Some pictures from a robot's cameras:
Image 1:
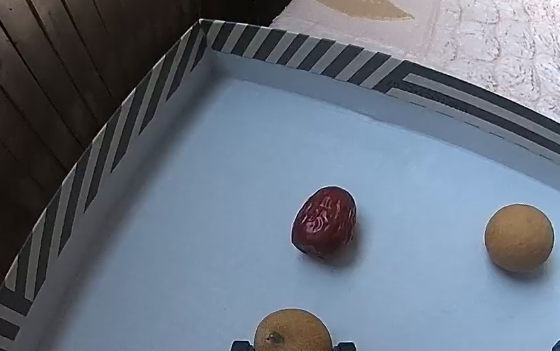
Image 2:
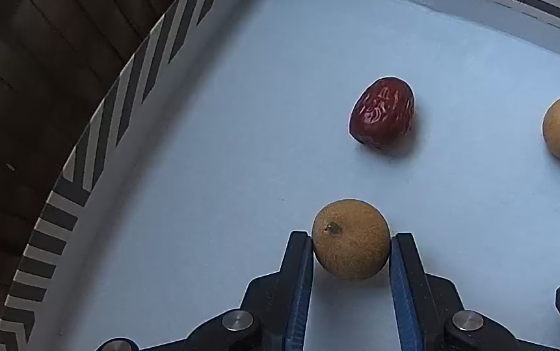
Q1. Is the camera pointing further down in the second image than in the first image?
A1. Yes.

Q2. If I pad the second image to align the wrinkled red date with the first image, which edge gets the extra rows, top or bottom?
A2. Top.

